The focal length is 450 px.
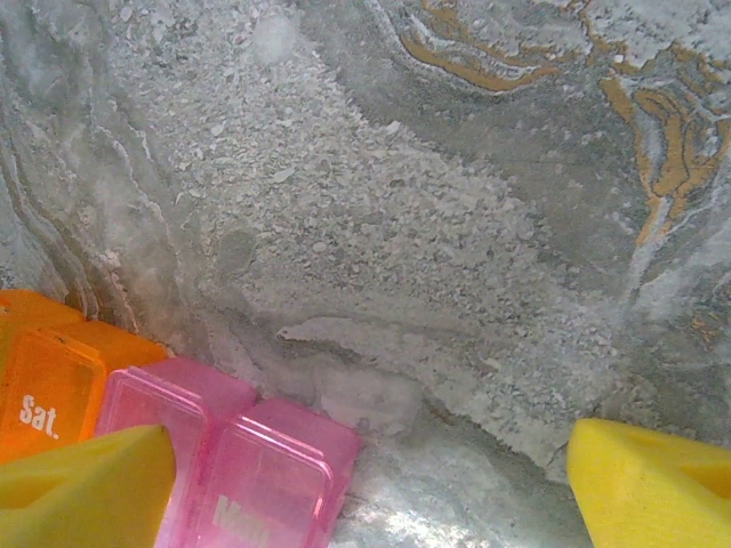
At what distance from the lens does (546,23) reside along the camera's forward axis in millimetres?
94

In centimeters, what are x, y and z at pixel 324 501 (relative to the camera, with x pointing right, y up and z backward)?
(-0.8, -4.6, -8.9)

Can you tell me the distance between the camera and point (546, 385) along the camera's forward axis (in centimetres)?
9.5

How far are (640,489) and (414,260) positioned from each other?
6.0 cm

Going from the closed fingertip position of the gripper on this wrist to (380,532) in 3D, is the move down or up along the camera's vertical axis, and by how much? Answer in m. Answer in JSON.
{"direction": "down", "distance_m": 0.027}

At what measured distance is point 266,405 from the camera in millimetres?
106

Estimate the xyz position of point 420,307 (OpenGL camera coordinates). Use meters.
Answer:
(0.012, -0.008, -0.103)

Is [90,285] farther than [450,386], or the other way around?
[90,285]

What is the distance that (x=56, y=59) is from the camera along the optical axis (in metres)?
0.131

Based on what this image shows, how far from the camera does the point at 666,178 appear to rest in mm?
89

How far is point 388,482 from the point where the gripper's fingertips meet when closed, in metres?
0.019

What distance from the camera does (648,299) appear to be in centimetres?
9.0

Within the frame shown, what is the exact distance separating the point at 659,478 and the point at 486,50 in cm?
8.8

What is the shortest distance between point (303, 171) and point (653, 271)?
3.17 inches

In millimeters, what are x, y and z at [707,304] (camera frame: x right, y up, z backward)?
(67, -6, -87)

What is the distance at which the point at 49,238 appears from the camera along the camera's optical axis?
0.133m

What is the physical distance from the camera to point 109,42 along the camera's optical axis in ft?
0.413

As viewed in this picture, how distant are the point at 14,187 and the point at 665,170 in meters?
0.176

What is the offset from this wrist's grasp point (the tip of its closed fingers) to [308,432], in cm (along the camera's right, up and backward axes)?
(-1.4, 0.1, -0.5)

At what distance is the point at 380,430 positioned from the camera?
106 millimetres

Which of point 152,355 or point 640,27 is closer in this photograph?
point 640,27

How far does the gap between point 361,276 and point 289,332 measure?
0.024m

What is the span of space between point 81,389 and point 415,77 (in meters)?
0.105

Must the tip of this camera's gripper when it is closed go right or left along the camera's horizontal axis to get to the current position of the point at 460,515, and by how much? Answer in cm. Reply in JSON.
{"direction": "right", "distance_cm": 2.0}
